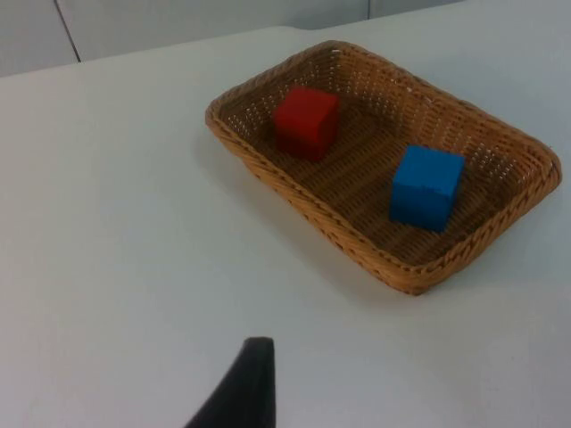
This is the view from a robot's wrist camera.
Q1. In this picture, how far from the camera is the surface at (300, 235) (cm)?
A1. approximately 51.0 cm

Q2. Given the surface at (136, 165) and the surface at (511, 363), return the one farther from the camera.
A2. the surface at (136, 165)

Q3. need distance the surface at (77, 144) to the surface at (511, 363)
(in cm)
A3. approximately 48.8 cm

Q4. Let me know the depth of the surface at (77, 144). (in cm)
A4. approximately 61.1 cm

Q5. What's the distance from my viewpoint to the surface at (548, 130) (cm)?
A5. approximately 58.4 cm

